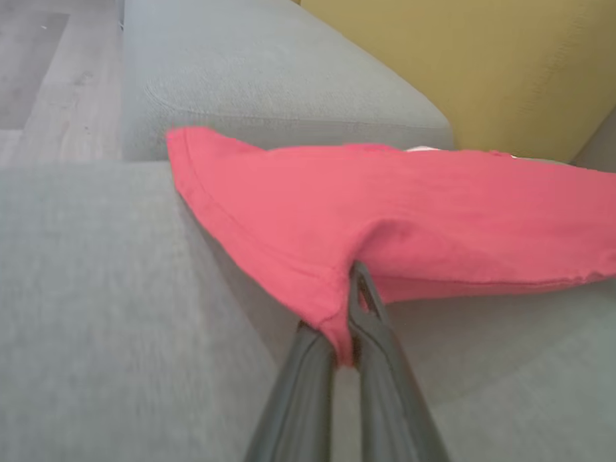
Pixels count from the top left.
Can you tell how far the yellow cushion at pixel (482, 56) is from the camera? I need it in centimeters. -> Somewhere near 60.8cm.
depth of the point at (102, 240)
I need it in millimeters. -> The depth is 185mm.
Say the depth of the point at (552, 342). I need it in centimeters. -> Looks like 17.6cm.
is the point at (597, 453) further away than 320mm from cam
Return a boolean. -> False
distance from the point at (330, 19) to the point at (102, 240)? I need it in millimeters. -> It comes to 1191mm.
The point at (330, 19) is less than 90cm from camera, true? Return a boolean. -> False
